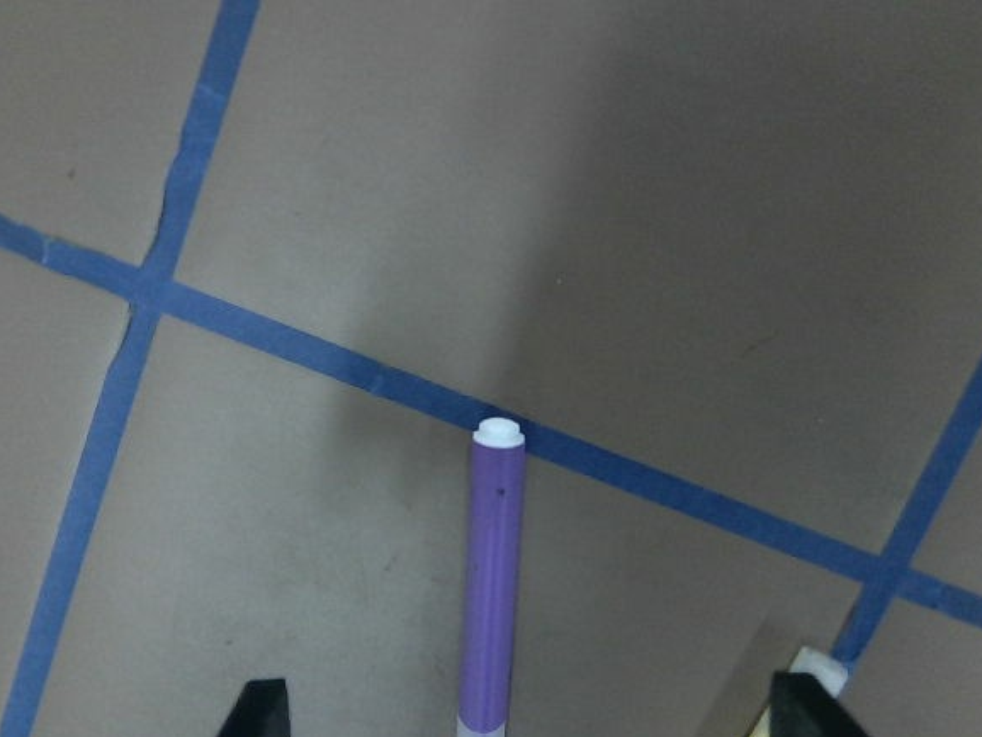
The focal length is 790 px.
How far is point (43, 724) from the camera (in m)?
0.261
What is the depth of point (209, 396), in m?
0.237
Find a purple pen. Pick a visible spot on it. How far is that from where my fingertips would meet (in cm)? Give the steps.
Where the fingertips would meet: at (524, 693), depth ~ 16.0 cm
Purple pen: at (498, 457), depth ~ 22.6 cm
Ahead = object depth - fingertip depth = 22.6 - 16.0 = 6.6 cm
Right of the fingertips ~ -0.2 cm
Down from the fingertips ~ -4.4 cm
Distance = sqrt(ahead**2 + right**2 + down**2) = sqrt(6.6**2 + (-0.2)**2 + (-4.4)**2) = 7.9 cm
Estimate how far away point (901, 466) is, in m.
0.241
